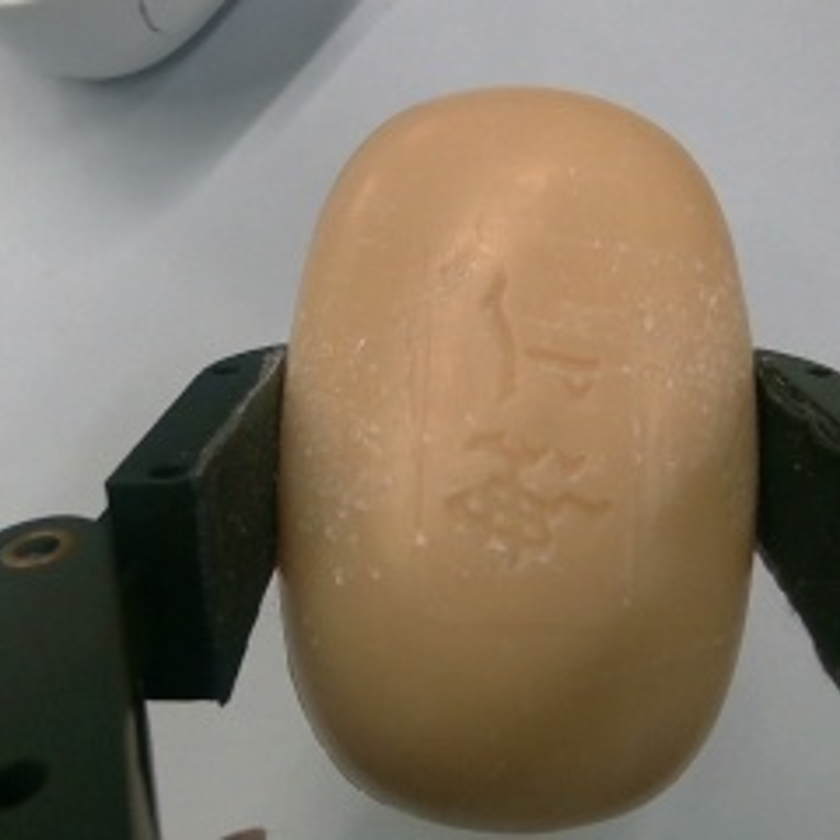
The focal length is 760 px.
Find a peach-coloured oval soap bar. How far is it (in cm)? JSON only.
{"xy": [519, 421], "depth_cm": 7.7}
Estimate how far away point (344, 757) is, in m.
0.084
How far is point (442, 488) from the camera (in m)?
0.077
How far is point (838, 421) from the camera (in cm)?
8.0
